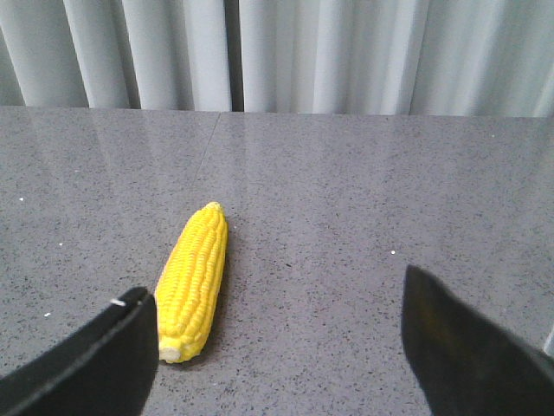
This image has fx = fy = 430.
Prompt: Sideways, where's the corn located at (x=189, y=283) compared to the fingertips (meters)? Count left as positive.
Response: 0.070

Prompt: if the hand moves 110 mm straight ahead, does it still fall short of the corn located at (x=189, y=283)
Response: yes

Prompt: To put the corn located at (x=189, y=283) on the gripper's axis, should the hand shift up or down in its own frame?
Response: down

